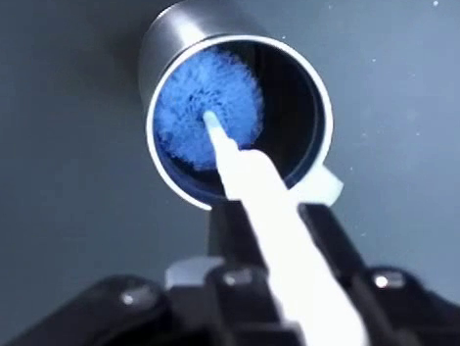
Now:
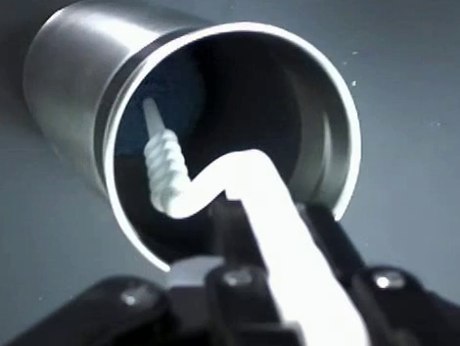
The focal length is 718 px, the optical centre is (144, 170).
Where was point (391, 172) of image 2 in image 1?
out of view
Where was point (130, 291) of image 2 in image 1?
on the gripper
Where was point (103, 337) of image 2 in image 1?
on the gripper
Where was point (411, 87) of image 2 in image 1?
out of view
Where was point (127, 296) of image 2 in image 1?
on the gripper
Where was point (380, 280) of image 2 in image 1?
on the gripper
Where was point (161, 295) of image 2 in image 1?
on the gripper
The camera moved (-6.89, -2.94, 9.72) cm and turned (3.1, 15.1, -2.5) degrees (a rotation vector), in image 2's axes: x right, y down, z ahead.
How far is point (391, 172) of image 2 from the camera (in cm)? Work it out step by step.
In image 1: out of view, so can't triangulate
Depth ≈ 50.6 cm
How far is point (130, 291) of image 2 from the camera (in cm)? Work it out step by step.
In image 1: it moves with the camera, so can't triangulate
Depth ≈ 12.0 cm
